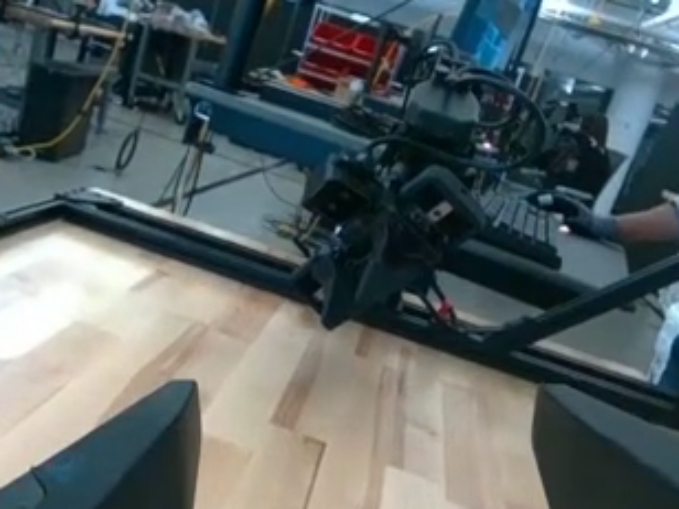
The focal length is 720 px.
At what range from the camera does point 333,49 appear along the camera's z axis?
5444mm

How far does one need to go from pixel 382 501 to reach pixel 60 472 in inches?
15.70

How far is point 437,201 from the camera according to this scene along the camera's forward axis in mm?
560

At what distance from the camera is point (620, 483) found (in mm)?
83

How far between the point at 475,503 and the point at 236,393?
0.184m

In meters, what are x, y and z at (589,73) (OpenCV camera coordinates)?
(1.546, -1.119, 4.566)

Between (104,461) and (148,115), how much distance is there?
5508mm

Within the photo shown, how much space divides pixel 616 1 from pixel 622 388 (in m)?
4.285

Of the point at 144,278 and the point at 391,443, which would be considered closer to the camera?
the point at 391,443

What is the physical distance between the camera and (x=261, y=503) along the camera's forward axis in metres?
0.401

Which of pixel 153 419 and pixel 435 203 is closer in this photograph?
pixel 153 419

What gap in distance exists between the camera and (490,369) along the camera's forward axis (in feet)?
2.453

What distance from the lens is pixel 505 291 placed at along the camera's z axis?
107.0cm

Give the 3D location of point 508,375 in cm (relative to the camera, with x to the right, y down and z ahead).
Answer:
(17.5, 12.7, 75.1)

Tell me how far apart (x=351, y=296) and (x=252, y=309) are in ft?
0.544

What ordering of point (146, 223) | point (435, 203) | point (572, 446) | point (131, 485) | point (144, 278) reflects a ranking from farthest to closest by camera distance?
point (146, 223) → point (144, 278) → point (435, 203) → point (572, 446) → point (131, 485)

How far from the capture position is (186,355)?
0.559 m

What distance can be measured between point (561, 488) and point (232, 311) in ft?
1.974

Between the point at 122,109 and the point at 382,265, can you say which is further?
the point at 122,109

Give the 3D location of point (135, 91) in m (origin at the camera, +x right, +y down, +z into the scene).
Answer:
(-1.454, -1.156, 5.058)

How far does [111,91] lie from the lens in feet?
16.623

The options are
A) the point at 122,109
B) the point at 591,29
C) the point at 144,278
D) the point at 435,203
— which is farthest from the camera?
the point at 122,109

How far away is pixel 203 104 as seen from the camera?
1.231 metres
